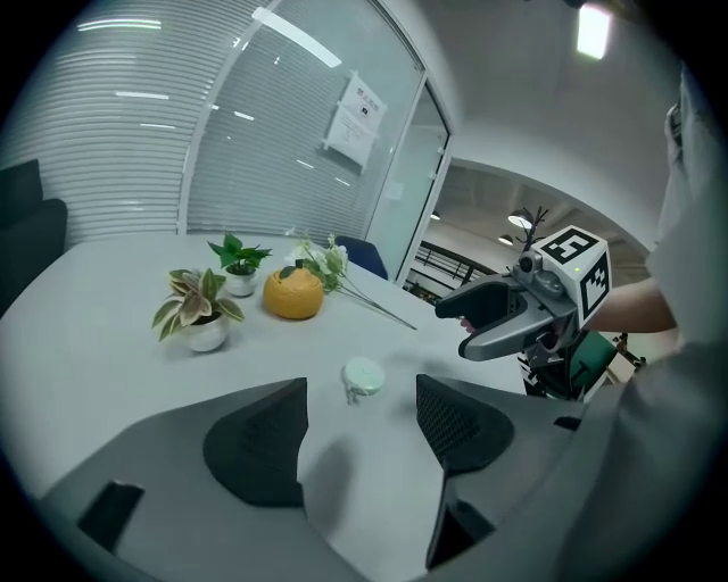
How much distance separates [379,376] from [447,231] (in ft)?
13.119

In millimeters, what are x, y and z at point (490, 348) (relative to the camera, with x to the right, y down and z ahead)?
(120, 52, 136)

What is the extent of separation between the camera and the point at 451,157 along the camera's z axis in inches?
65.62

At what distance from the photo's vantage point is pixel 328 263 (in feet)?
1.320

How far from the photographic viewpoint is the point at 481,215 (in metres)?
2.648

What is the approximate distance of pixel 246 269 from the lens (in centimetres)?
25.7

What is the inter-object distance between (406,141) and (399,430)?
5.791ft

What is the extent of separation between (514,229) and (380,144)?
2.980m

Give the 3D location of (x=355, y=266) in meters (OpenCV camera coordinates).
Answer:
(-0.032, -0.106, 0.679)

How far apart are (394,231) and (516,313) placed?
1650 millimetres

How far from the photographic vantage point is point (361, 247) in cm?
102.1

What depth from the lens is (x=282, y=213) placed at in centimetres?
74.0

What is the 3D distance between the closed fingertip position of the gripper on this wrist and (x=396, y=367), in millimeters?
145

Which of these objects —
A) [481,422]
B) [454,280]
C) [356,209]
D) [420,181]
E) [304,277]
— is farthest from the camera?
[454,280]

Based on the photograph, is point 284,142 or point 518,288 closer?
point 518,288

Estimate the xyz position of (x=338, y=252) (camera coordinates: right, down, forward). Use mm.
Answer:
(-59, -95, 397)

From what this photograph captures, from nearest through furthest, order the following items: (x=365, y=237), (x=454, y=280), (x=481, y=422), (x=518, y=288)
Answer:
(x=481, y=422), (x=518, y=288), (x=365, y=237), (x=454, y=280)

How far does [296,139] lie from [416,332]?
913mm

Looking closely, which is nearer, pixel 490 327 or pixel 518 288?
pixel 490 327

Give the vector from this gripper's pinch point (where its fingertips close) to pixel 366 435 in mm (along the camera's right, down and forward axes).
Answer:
(-5, 84, 26)

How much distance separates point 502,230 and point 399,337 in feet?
11.620

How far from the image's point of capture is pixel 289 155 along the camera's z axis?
0.612 metres

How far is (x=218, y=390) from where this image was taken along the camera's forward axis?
0.123 m

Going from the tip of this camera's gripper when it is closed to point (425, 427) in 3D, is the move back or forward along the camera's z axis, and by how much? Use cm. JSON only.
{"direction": "back", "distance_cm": 3.6}

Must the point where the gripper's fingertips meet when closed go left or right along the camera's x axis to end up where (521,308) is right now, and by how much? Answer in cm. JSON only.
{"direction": "right", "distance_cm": 15.4}

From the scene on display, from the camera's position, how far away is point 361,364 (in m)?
0.211

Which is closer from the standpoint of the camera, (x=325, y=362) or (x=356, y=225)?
(x=325, y=362)
